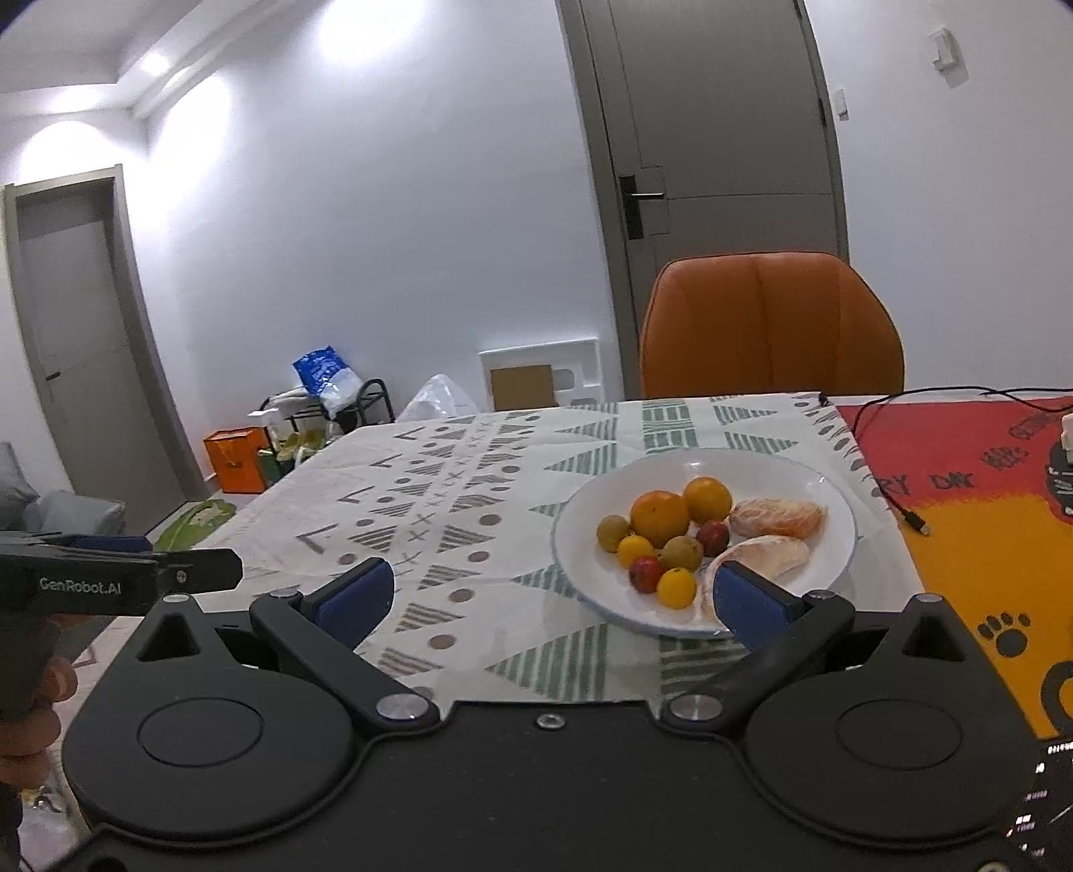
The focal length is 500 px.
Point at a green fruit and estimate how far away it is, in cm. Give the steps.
Location: (683, 552)
Edge pixels: (661, 550), (703, 555)
Span in pixels = sqrt((703 - 661)**2 + (555 - 550)**2) = 42 px
Real span ~ 2.8 cm
Depth = focal length * real span / span in pixels = 500 * 2.8 / 42 = 33.3 cm
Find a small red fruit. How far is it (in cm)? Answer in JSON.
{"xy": [646, 570], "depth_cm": 30.9}
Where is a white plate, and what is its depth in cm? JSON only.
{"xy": [750, 473], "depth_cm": 38.0}
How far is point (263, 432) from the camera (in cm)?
224.8
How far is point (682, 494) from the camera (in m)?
0.362
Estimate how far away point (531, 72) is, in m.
1.449
